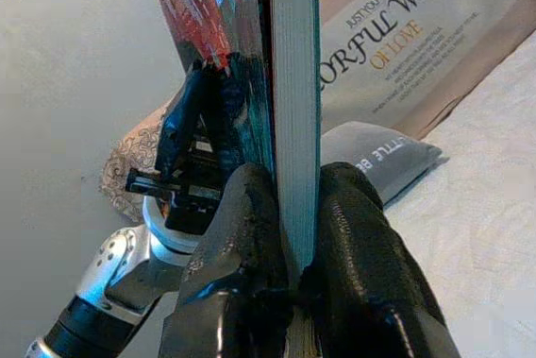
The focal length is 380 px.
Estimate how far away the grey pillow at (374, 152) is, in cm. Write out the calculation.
Actual size ≈ 20.2 cm
Edges: (334, 128), (415, 177)
Apparent size = √((415 - 334)² + (177 - 128)²) = 95 px
Distance from the camera = focal length × actual size / apparent size = 380 × 20.2 / 95 = 80.8 cm
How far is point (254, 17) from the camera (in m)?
0.076
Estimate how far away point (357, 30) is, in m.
1.020
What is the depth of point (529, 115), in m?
0.662
